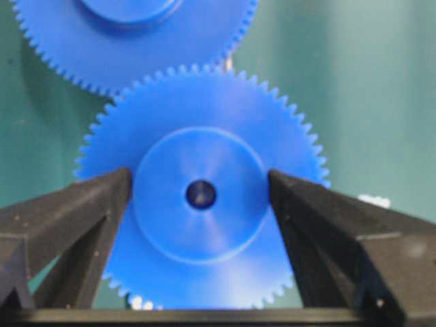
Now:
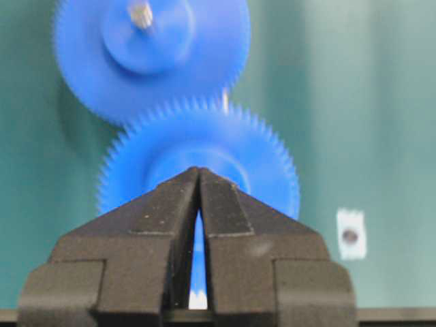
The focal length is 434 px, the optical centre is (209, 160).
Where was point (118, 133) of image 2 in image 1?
[98, 102]
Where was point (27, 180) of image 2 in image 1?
out of view
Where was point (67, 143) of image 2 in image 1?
[37, 114]
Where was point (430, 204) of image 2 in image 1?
out of view
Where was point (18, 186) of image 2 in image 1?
out of view
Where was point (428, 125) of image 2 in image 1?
out of view
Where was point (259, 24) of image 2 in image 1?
out of view
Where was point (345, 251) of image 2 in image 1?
hidden
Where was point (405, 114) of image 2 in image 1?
out of view
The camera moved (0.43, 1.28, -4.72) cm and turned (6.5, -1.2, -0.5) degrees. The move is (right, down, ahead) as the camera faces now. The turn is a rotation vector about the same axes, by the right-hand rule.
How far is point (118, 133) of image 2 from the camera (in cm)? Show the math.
Match in image 1: (98, 102)
Lens distortion: small
Corrected for the turn = (98, 102) rotated by (-6.5, 1.2, 0.5) degrees = (109, 151)
Parallax in y = 151 − 133 = 18 px
Pixels from centre = 151 − 160 = -9 px
Depth = (focal length × move down − pixels from centre × move ahead) ÷ parallax = (434 × 1.28 − (-9) × (-4.72)) ÷ 18 = (555.52 − 42.48) ÷ 18 = 513.04 ÷ 18 = 28.5 cm
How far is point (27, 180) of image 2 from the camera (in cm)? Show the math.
Match in image 1: out of view, so can't triangulate
Estimated depth ≈ 29.2 cm
